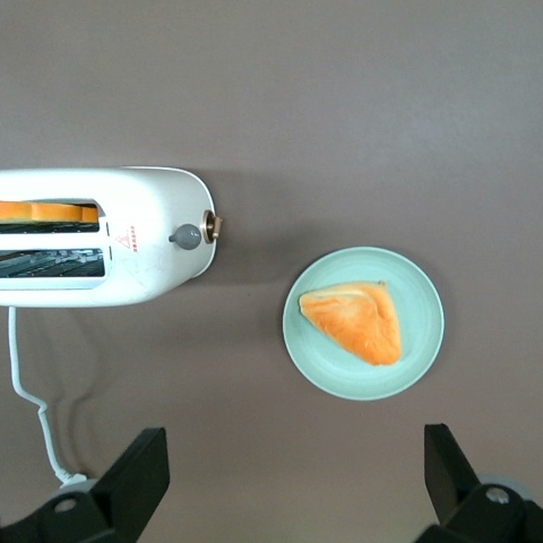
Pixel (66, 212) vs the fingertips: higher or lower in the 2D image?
higher
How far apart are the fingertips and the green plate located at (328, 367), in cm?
42.1
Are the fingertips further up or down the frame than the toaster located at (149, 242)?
down
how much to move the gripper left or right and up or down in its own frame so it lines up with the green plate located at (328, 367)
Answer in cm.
right: 1.0; down: 12.3
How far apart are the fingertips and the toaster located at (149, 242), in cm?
29.0
